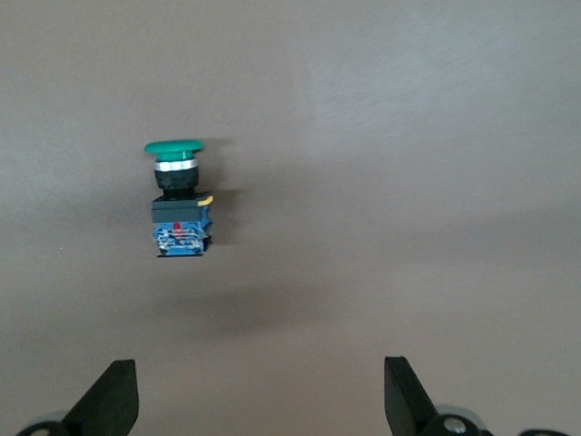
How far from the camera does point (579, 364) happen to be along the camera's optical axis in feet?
1.011

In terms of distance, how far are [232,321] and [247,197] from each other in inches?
3.75

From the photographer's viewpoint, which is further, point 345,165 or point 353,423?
point 353,423

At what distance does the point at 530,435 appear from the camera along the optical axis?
10.0 centimetres

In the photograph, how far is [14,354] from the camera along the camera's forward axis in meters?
0.332

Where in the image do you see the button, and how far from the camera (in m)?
[178, 208], 0.271 m

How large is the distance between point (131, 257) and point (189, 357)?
89mm

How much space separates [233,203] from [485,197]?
0.175 metres

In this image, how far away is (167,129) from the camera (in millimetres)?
292

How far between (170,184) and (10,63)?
147mm

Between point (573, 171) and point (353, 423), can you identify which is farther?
point (353, 423)

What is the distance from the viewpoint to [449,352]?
12.29 inches

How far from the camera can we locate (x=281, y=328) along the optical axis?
1.038 ft

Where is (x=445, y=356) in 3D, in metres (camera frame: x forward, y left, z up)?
(0.313, -0.115, -0.103)

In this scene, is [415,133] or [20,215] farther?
[20,215]

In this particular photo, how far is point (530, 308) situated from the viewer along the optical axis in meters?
0.302

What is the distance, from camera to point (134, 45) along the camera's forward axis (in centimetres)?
28.2

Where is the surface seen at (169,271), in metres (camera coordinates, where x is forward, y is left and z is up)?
(0.312, 0.090, -0.040)
